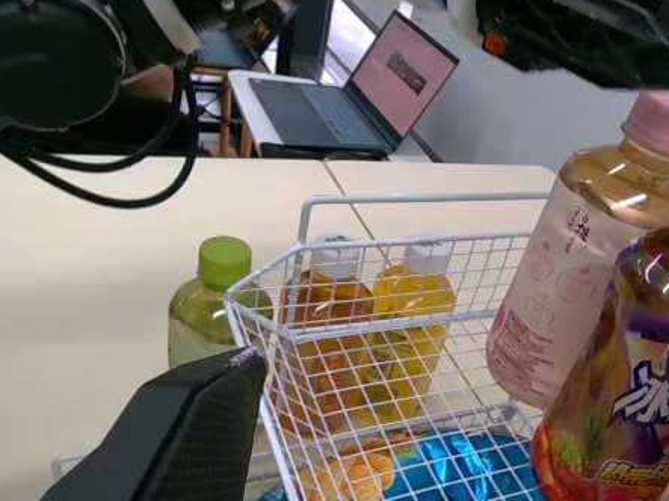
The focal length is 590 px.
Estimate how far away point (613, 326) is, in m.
0.231
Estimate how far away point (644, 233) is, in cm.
25.1
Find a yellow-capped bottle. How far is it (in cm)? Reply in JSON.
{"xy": [413, 288], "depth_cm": 41.4}
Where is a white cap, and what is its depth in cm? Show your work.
Location: (426, 258)
Edge pixels: (403, 255), (450, 255)
Size in pixels = 450 - 403 = 47 px
Actual size ≈ 3.3 cm
Distance from the camera = focal length * actual size / size in pixels = 590 * 3.3 / 47 = 41.4 cm
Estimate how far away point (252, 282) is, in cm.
29.6
